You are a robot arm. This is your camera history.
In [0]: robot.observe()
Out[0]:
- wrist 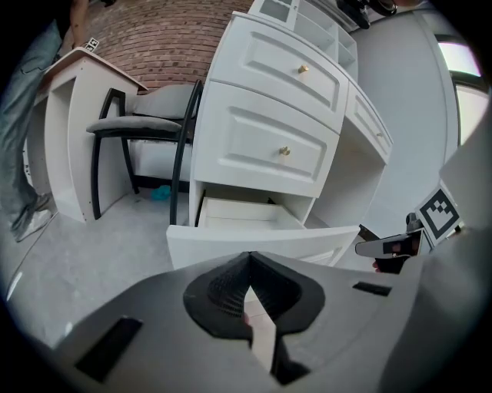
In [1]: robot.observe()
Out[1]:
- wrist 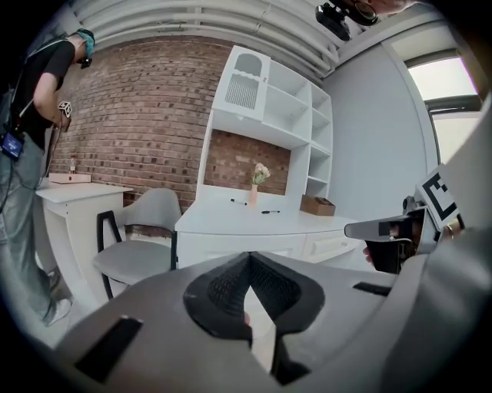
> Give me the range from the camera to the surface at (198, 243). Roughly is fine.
256 mm
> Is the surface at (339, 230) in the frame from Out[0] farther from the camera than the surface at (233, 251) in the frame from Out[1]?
no
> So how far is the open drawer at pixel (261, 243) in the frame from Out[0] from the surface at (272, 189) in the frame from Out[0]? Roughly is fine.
186 mm
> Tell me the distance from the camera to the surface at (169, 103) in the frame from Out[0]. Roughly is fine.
519 mm
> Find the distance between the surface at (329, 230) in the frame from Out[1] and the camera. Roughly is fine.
407 mm
